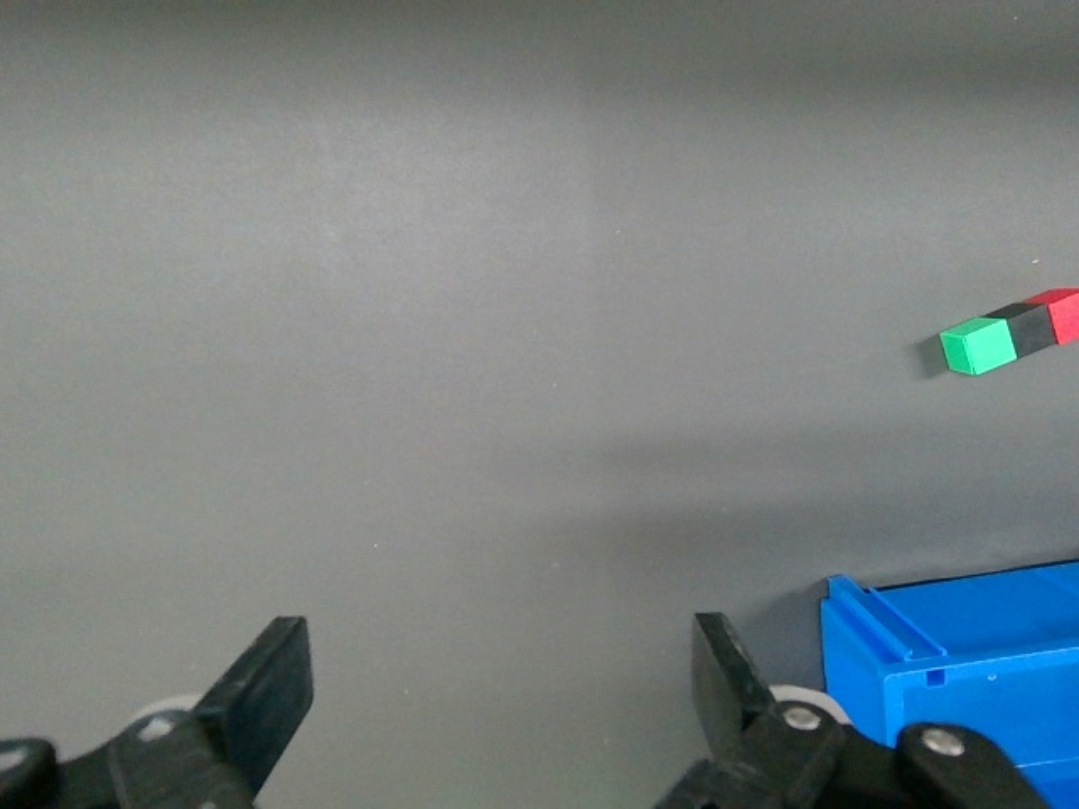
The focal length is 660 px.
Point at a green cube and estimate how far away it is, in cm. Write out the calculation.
Position in the image: (980, 346)
Edges: (970, 321), (986, 371)
Span in pixels = √((986 - 970)² + (371 - 321)²) = 52 px
True span ≈ 4.2 cm
Distance from the camera = focal length · true span / span in pixels = 660 · 4.2 / 52 = 53.3 cm
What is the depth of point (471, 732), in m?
0.61
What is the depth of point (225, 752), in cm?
11.4
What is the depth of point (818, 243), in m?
0.54
